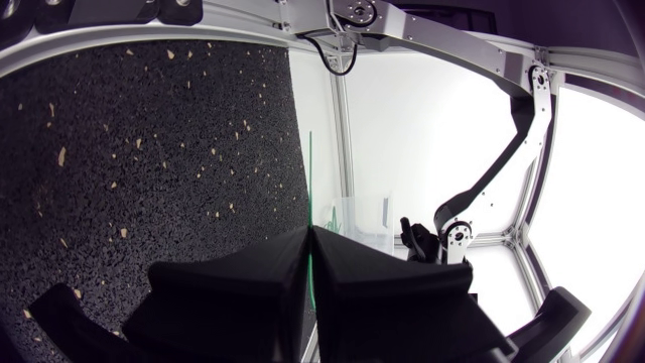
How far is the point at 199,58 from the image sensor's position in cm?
15.9

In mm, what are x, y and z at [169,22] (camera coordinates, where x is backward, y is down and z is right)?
(-97, -90, -87)

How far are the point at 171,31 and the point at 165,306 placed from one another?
0.540ft

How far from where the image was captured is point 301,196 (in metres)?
0.395

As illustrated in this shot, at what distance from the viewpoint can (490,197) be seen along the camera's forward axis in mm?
275

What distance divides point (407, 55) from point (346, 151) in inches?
14.68

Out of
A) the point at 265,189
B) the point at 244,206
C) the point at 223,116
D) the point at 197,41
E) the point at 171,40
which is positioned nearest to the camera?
the point at 171,40

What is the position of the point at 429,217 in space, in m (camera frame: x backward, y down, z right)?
(-0.799, 0.184, 0.455)

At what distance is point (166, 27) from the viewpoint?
104mm

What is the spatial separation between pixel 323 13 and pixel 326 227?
491mm

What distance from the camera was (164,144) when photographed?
0.136m

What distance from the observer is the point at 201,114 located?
0.169m

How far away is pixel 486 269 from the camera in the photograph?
62.1 cm

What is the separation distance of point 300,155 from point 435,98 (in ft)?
1.678

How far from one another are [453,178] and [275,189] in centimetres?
68.6

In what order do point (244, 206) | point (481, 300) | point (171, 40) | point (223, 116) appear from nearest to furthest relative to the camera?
point (171, 40) < point (223, 116) < point (244, 206) < point (481, 300)

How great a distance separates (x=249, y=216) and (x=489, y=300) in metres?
0.807

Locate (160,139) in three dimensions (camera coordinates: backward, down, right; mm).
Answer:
(-132, -21, -105)

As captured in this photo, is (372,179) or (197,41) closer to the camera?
(197,41)

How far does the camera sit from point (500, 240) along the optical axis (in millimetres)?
698

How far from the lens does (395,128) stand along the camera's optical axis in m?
0.703

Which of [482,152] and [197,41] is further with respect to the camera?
[482,152]
